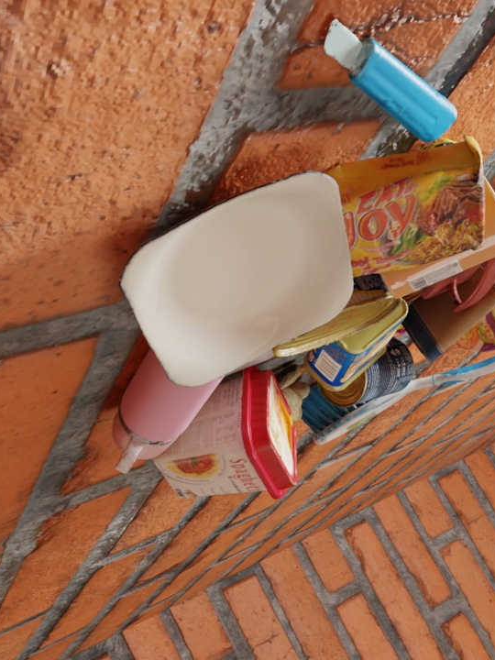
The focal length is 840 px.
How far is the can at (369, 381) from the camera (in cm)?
104.5
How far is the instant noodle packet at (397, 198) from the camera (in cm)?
65.0
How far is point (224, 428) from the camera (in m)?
0.804
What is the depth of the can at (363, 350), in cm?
89.4
